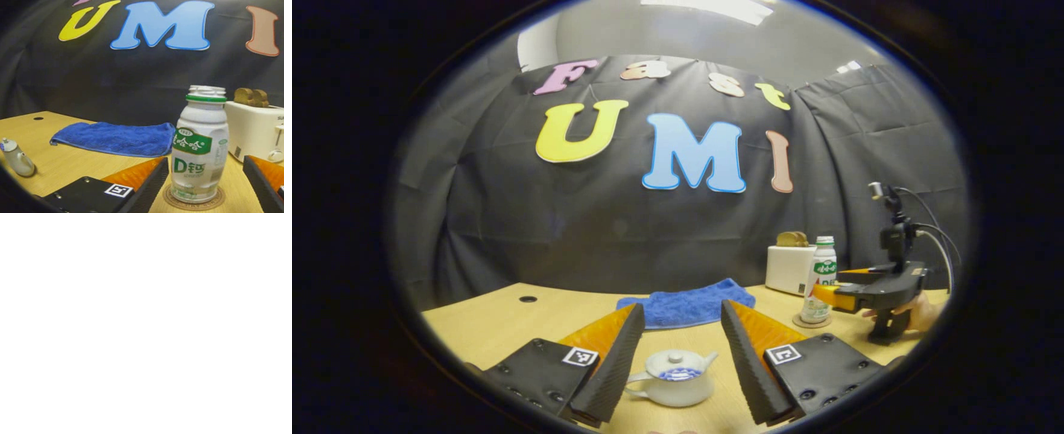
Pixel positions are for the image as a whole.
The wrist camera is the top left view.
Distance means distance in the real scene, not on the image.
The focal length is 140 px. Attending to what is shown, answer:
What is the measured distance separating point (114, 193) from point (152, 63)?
17.69 inches

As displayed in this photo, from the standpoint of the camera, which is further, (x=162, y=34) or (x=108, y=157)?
(x=162, y=34)

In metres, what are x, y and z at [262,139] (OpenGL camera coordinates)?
(0.218, -0.071, -0.187)

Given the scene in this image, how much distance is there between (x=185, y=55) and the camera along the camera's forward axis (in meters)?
0.423

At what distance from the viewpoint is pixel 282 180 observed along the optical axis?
0.048 m

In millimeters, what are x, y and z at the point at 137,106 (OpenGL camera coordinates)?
(-17, 0, -504)

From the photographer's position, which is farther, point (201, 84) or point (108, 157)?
point (201, 84)

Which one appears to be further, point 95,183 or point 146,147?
point 146,147

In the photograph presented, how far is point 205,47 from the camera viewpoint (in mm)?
397

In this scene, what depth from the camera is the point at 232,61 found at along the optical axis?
37.7 centimetres

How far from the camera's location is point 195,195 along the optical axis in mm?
134

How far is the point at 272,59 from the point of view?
12.53 inches

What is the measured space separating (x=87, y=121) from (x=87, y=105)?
7.3 centimetres

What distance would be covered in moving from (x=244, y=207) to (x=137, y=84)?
1.559ft

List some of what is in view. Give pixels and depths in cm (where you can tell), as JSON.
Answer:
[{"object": "white toaster", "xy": [261, 132], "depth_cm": 18.8}, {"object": "water bottle", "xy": [199, 145]}, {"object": "desk", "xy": [72, 165]}, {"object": "round coaster", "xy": [194, 207], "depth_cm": 13.5}]

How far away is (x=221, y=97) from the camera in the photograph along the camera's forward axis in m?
0.118

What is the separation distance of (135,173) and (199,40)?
463mm

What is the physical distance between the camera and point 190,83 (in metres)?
0.434
